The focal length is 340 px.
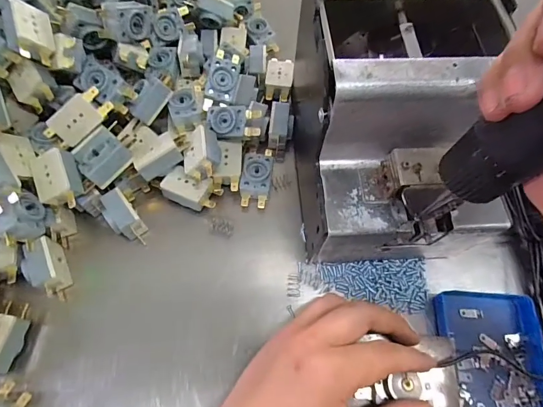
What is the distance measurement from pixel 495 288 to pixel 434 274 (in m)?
0.05

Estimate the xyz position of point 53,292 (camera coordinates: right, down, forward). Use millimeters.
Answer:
(-164, 67, 258)

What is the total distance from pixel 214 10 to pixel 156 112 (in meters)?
0.13

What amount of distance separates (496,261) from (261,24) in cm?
33.0

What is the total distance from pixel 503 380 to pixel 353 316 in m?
0.14

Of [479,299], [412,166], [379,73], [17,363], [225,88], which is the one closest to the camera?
[379,73]

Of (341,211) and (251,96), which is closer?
(341,211)

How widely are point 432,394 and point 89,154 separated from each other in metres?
0.30

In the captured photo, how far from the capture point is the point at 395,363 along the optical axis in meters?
0.20

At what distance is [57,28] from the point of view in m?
0.28

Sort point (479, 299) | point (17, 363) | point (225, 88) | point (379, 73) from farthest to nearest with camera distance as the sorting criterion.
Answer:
point (225, 88) > point (479, 299) > point (17, 363) > point (379, 73)

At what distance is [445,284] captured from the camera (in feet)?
0.92

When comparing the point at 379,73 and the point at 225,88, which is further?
the point at 225,88

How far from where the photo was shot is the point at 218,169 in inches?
11.79

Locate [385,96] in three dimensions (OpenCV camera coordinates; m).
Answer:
(0.062, -0.058, 0.187)

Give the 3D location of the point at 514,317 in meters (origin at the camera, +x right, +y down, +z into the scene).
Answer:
(0.192, 0.091, 0.271)

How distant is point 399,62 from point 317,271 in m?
0.17

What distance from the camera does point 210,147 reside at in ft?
0.92

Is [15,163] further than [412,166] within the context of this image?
Yes

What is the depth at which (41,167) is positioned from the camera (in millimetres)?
264

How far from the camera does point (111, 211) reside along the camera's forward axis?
27.6 cm

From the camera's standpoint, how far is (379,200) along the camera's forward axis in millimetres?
223

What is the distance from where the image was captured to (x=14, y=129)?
285 mm
